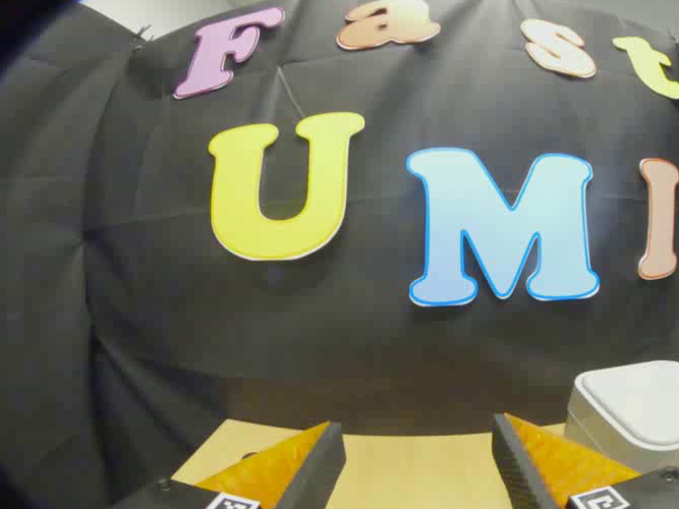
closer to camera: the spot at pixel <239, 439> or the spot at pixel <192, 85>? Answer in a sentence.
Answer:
Pretty sure it's the spot at pixel <239, 439>.
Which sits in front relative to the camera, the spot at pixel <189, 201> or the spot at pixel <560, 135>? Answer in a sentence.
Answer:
The closer one is the spot at pixel <560, 135>.
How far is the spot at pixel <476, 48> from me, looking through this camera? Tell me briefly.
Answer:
About 595 millimeters.
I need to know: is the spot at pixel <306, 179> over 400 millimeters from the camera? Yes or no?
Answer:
Yes.
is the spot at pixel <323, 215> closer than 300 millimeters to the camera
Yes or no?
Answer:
No.
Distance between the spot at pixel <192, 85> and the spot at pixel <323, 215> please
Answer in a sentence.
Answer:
The distance is about 649 millimeters.
